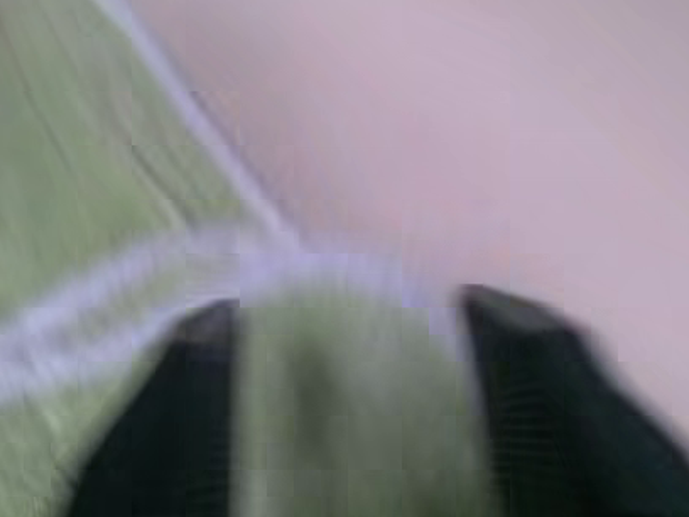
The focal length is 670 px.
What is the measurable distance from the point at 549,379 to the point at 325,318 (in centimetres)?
5.2

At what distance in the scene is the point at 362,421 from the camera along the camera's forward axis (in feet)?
0.354

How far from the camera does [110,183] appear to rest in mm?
186

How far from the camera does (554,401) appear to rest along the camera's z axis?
72mm

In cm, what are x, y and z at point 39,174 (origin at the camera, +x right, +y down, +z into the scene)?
(-8.7, -2.4, 18.5)

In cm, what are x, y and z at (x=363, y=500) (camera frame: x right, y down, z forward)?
(0.3, 3.7, 10.0)

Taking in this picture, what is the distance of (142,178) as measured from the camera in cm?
19.0

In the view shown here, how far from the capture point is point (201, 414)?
72 mm

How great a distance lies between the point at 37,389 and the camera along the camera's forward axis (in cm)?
11.7

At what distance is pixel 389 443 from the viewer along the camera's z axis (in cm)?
10.5

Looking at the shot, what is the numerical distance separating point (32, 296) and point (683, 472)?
0.139 metres

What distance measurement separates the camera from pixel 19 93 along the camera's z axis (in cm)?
20.8

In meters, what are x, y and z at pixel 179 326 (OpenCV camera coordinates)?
(-0.021, 0.009, 0.084)

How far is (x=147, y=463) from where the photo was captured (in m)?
0.065
